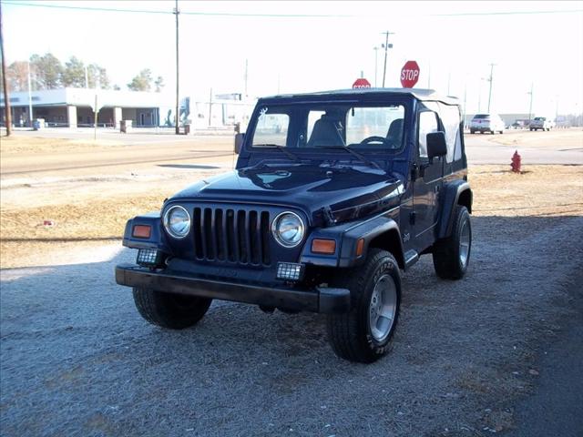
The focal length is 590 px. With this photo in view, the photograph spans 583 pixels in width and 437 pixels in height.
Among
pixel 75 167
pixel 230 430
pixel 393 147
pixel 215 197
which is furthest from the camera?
pixel 75 167

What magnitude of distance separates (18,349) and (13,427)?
52.3 inches

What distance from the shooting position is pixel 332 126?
17.4ft

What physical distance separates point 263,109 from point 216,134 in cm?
5025

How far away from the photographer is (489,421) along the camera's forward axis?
3.41 metres

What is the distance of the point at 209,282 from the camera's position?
4.02 metres

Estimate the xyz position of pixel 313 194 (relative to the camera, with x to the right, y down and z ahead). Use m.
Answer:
(0.16, -0.17, 4.12)

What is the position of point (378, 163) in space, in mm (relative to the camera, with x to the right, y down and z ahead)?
(743, -471, 5004)

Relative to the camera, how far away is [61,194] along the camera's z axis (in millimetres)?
13125

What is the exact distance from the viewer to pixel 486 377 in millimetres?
3984

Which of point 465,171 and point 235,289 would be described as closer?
point 235,289

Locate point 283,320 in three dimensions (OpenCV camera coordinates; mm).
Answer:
(-69, 915, 5230)

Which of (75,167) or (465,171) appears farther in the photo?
(75,167)

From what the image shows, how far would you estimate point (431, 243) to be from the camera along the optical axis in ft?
18.9

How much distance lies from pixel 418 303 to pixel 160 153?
22.8 metres

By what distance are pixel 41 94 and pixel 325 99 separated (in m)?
82.0

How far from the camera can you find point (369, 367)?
419cm

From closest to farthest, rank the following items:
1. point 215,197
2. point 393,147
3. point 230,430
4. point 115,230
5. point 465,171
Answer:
point 230,430, point 215,197, point 393,147, point 465,171, point 115,230

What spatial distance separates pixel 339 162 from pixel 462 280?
2.35 metres

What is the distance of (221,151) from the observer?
2859 centimetres

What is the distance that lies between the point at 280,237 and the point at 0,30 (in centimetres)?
3987

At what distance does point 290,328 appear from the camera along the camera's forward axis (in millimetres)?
5055
